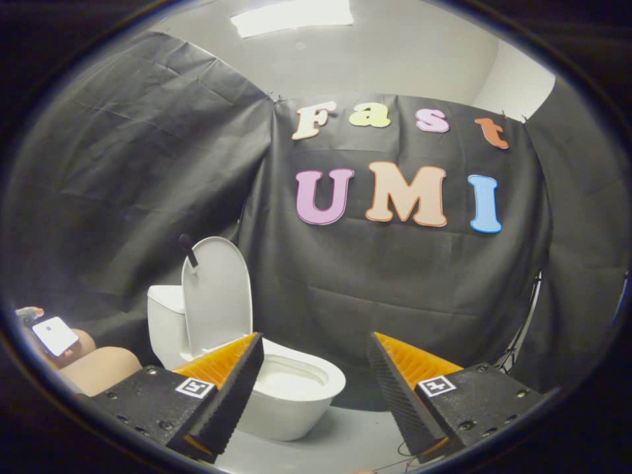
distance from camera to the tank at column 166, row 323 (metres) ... 0.510
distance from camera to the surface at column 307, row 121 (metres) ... 1.199
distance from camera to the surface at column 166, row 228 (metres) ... 0.839
